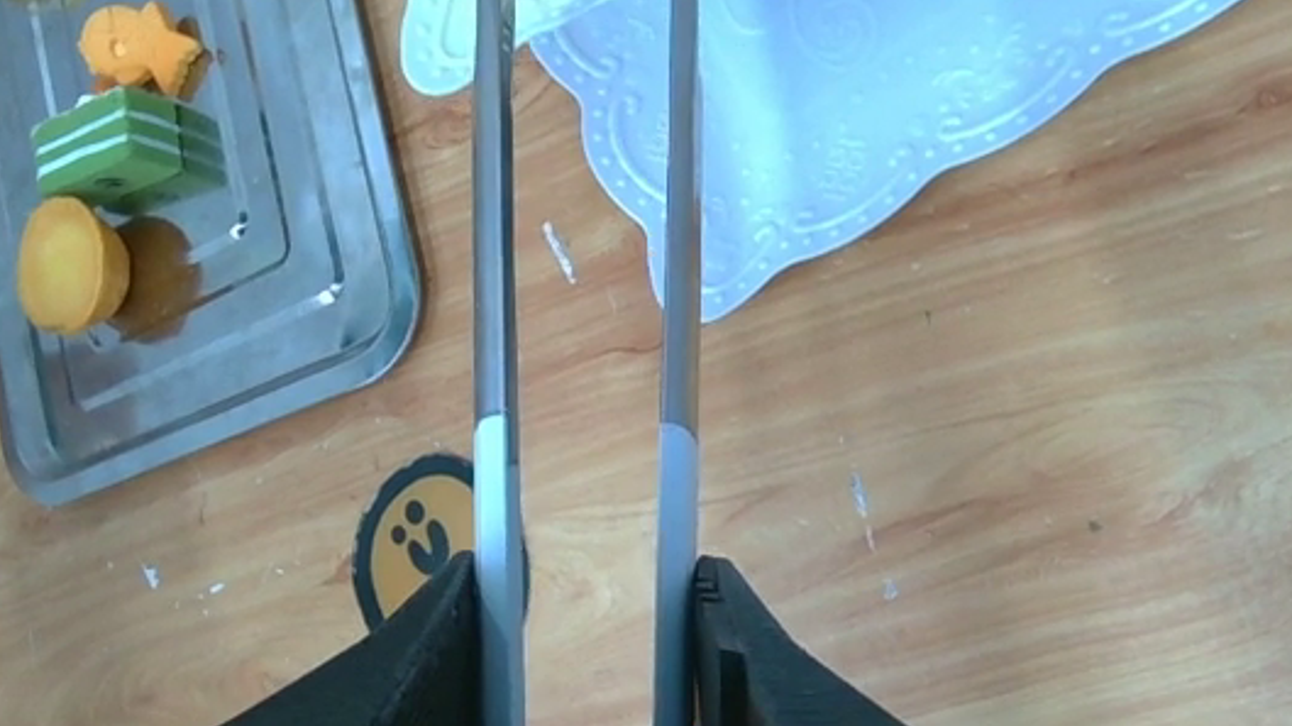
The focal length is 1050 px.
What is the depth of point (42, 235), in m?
0.471
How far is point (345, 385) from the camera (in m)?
0.424
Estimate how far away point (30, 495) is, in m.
0.505
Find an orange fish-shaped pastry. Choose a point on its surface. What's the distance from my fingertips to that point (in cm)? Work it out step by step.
Where the fingertips would meet: pixel (595, 584), depth ~ 14.9 cm
Orange fish-shaped pastry: pixel (140, 50), depth ~ 46.9 cm
Forward = object depth - fingertip depth = 46.9 - 14.9 = 32.0 cm
Right of the fingertips ~ -21.8 cm
Down from the fingertips ~ -19.8 cm
Distance = sqrt(forward**2 + right**2 + down**2) = sqrt(32.0**2 + (-21.8)**2 + (-19.8)**2) = 43.5 cm
